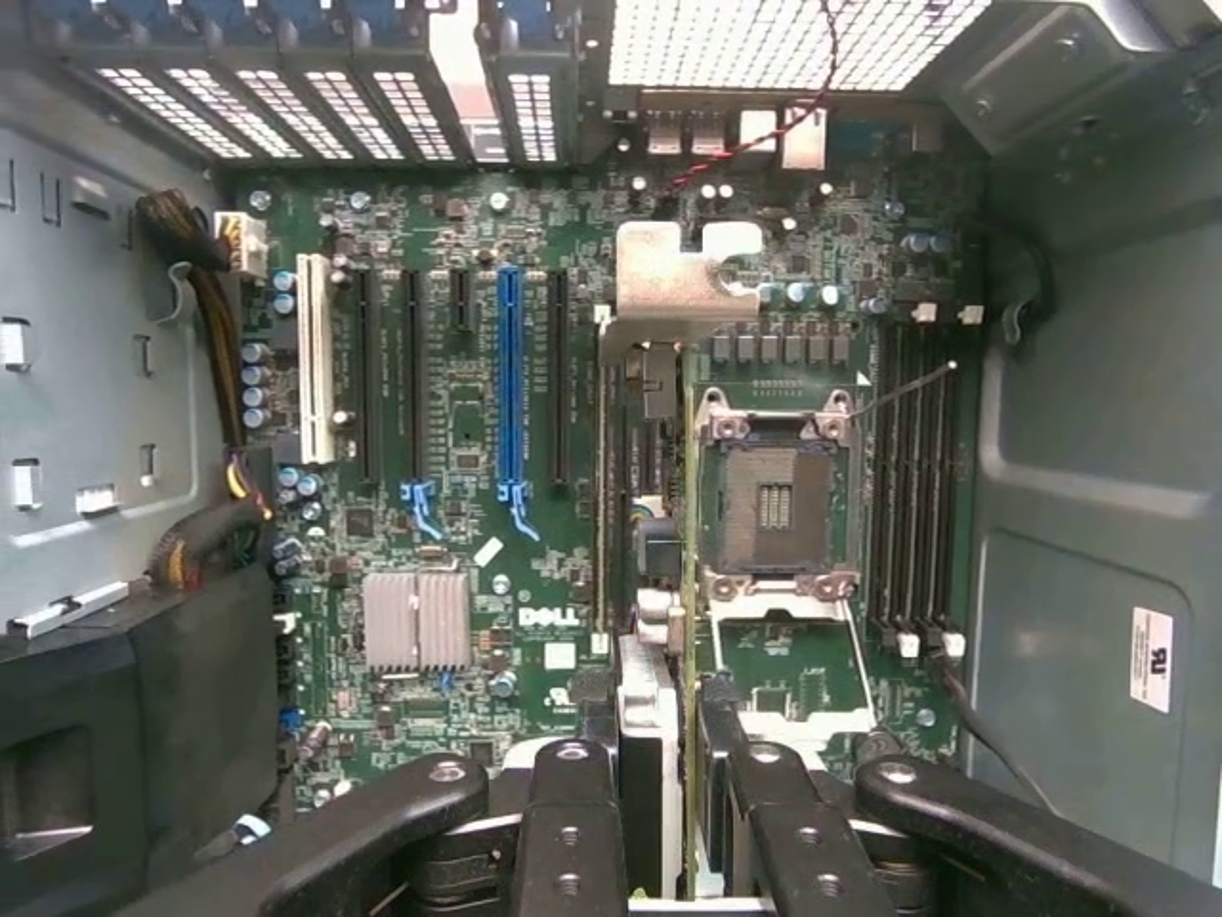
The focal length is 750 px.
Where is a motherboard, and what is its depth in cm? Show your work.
Pixel: (493, 478)
Opposite edges: (279, 490), (972, 433)
Apparent size = sqrt((972 - 279)^2 + (490 - 433)^2) = 695 px
True size: about 30.4 cm
Depth = focal length * true size / apparent size = 750 * 30.4 / 695 = 32.8 cm
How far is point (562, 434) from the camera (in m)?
0.319
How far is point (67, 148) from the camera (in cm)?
22.2
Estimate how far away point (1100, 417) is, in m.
0.261
